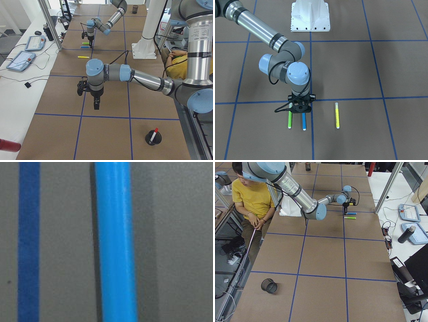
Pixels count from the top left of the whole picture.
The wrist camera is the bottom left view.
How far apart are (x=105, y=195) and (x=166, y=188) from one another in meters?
0.032

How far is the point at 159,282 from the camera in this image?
0.157 meters

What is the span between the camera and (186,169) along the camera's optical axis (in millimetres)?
162

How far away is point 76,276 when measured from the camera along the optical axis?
15.7cm

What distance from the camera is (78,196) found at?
16.0cm

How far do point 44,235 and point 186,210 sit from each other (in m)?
0.068

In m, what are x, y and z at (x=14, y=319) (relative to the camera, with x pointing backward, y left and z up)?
(-0.154, 0.043, -0.036)

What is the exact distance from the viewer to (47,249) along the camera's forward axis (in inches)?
6.20

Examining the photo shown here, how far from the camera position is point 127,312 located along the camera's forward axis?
143 mm

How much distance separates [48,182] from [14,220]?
0.025 metres

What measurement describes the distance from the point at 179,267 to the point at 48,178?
75 mm

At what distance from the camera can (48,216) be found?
6.26 inches

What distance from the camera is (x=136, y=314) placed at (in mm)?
146

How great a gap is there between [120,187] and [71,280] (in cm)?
4.8

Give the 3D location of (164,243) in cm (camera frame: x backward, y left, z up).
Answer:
(-15.9, -2.7, -0.1)

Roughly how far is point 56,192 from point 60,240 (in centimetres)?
2.3

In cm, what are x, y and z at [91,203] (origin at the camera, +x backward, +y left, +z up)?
(-16.0, 0.7, 1.8)

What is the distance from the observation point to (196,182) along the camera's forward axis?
0.162m
